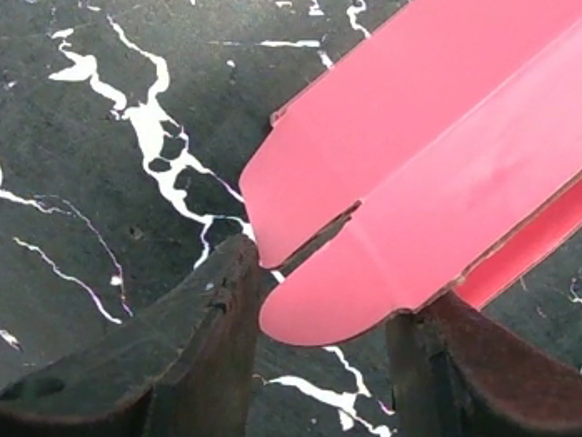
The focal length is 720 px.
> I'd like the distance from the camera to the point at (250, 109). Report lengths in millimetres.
It's 216 millimetres away.
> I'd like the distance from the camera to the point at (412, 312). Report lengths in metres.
Close to 0.109 metres.
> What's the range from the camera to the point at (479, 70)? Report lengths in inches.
Approximately 4.9 inches.
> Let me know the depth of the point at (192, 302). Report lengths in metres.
0.108 metres or so.
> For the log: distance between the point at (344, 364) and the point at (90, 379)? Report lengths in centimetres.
About 16.7 centimetres apart.
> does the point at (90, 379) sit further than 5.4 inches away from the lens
no
